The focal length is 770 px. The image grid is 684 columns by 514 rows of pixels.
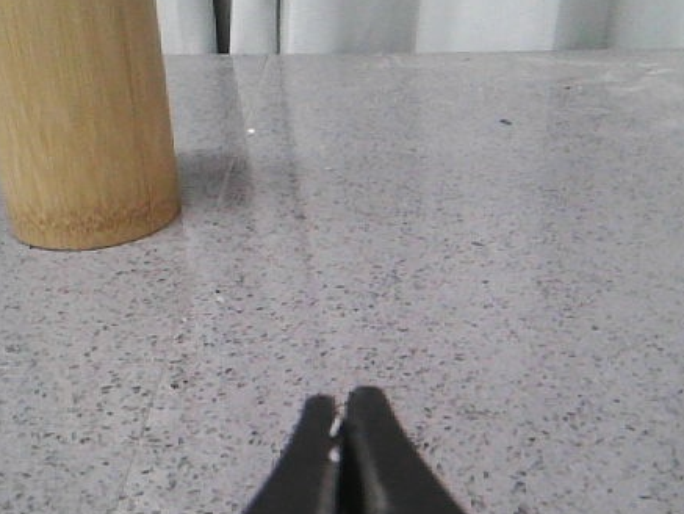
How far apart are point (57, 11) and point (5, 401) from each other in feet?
0.473

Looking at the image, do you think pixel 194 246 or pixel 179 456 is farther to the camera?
pixel 194 246

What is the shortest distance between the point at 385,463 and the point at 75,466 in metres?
0.158

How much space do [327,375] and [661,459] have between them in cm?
10.4

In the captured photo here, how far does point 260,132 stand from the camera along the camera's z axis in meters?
0.479

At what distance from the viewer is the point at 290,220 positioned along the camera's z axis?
1.199ft

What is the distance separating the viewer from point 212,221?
36.3cm

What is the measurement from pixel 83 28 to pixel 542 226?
21.5cm

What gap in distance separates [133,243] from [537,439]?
0.197 metres

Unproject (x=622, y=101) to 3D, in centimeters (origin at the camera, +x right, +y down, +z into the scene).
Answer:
(19.2, -10.7, 52.8)

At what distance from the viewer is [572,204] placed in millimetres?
380

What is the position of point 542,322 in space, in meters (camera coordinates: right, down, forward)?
(0.074, 0.024, 0.287)

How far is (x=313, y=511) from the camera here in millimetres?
82

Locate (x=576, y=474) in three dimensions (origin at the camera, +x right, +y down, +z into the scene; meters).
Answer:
(0.066, 0.061, 0.219)

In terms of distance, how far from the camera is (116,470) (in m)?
0.221

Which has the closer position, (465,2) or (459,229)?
(459,229)

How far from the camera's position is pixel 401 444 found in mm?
96

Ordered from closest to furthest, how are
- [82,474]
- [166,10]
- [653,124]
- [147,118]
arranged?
[82,474] < [147,118] < [653,124] < [166,10]

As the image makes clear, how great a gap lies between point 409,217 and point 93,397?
0.577 feet

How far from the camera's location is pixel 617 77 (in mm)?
579

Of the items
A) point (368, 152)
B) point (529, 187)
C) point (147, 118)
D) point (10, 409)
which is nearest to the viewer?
point (10, 409)

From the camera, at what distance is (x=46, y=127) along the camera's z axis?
307 mm

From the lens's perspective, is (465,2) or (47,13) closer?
(47,13)
